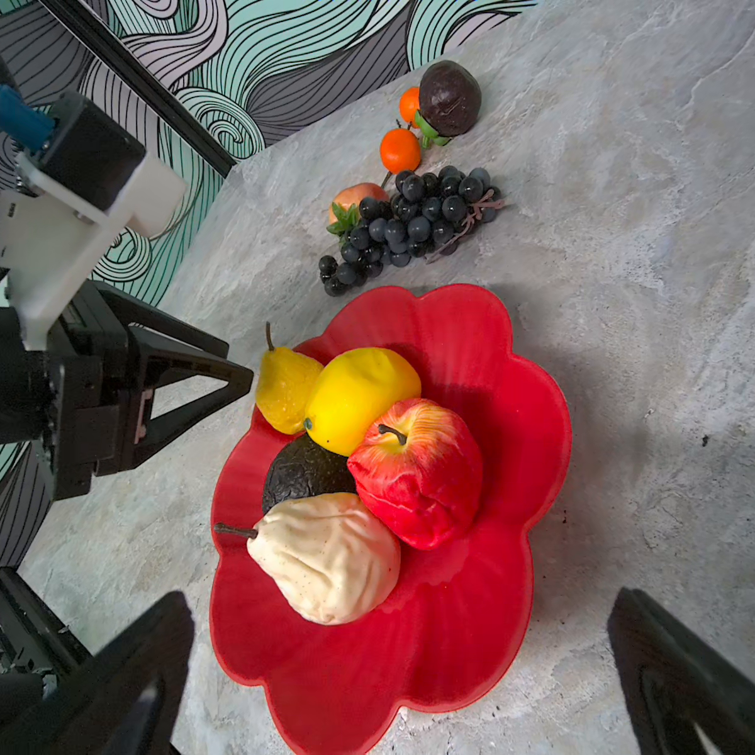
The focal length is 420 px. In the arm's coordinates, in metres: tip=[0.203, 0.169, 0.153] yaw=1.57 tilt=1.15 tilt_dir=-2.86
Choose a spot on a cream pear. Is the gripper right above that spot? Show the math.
Cream pear: at (328, 562)
Where the gripper would land: (564, 648)
Gap right in the picture ~ -0.091 m
Gap up in the picture ~ 0.035 m
Picture right, in the arm's axes = (cos(yaw), sin(yaw)) = (cos(1.57), sin(1.57)) = (0.001, 1.000)
Picture up, in the arm's axes = (-sin(yaw), cos(yaw)) = (-1.000, 0.001)
Move = gap right * picture right + gap up * picture up = -0.091 * (0.001, 1.000) + 0.035 * (-1.000, 0.001) = (-0.035, -0.091) m
Target = tip + move = (0.203, 0.169) + (-0.035, -0.091) = (0.168, 0.078) m
Length of the move = sqrt((-0.035)**2 + (-0.091)**2) = 0.097 m
Lined up (within 0.02 m)? 0.097 >= 0.02, so no
